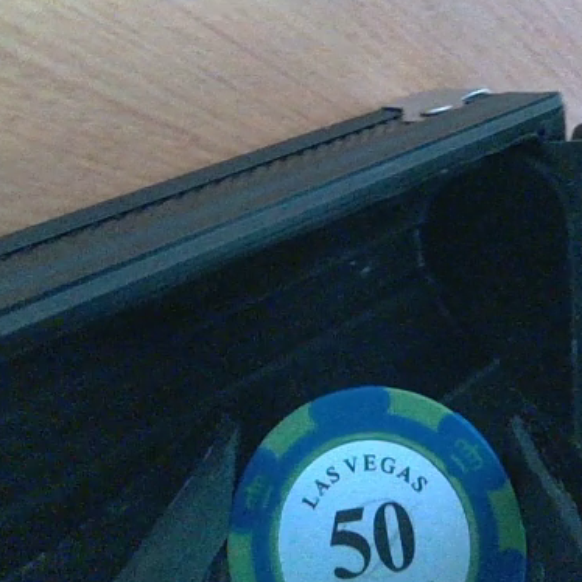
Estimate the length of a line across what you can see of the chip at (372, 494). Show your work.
Actual size ≈ 3.6 cm
Opposite edges: (235, 494), (514, 494)
Size in the image = 514 - 235 = 279 px
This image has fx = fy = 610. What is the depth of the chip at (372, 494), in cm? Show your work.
Distance = focal length × actual size / size in the image = 610 × 3.6 / 279 = 7.9 cm
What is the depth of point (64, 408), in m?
0.093
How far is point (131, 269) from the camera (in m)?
0.066
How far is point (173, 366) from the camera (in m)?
0.102
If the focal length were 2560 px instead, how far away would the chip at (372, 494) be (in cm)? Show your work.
Distance = focal length × actual size / size in the image = 2560 × 3.6 / 279 = 33.0 cm
